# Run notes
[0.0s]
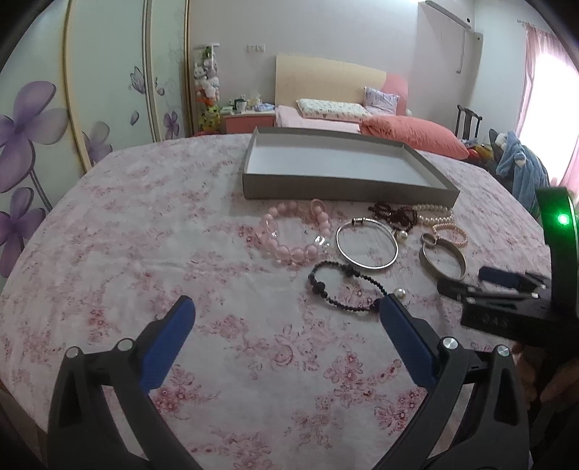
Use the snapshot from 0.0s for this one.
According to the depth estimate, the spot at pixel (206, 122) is 184 centimeters from the camera.
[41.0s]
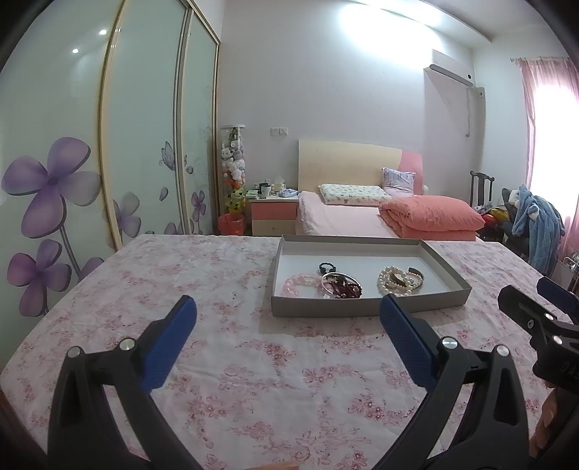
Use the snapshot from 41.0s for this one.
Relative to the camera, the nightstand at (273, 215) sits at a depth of 212 centimeters.
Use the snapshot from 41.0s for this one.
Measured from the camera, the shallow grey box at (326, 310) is 28 centimeters away.
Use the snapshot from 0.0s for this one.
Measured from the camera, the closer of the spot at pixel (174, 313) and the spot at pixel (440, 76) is the spot at pixel (174, 313).
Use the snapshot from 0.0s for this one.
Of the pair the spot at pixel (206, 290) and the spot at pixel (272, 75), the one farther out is the spot at pixel (272, 75).
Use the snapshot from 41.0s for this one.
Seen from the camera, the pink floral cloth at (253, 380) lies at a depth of 19 centimeters.
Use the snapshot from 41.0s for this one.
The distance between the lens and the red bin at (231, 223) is 202 centimeters.
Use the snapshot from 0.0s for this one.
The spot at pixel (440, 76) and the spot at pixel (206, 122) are 286 centimeters apart.
